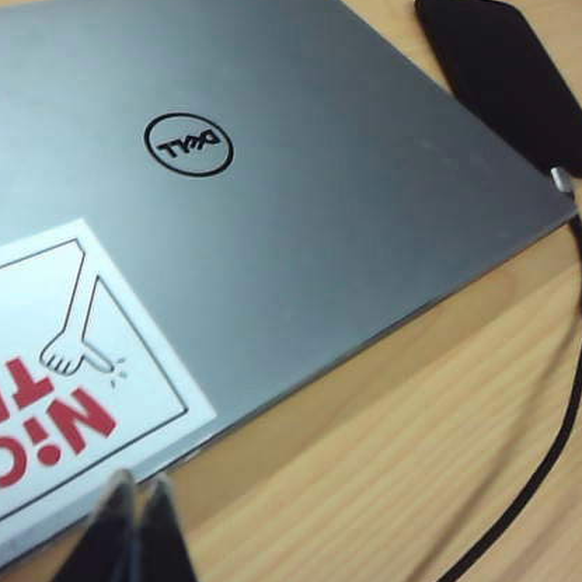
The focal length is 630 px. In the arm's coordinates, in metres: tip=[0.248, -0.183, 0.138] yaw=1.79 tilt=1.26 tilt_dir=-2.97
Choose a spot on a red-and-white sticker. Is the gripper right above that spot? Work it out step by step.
Red-and-white sticker: pixel (9, 376)
Spot straight below the gripper: below the image
Error right in the image ≈ -0.037 m
Error up in the image ≈ 0.068 m
Image right, in the arm's axes = (cos(yaw), sin(yaw)) = (cos(1.79), sin(1.79)) = (-0.217, 0.976)
Image up, in the arm's axes = (-sin(yaw), cos(yaw)) = (-0.976, -0.217)
Move = error right × image right + error up × image up = -0.037 × (-0.217, 0.976) + 0.068 × (-0.976, -0.217) = (-0.058, -0.051) m
Target = tip + move = (0.248, -0.183) + (-0.058, -0.051) = (0.190, -0.234) m
Length of the move = √((-0.058)² + (-0.051)²) = 0.077 m
Lined up (within 0.02 m)? 0.077 ≥ 0.02, so no
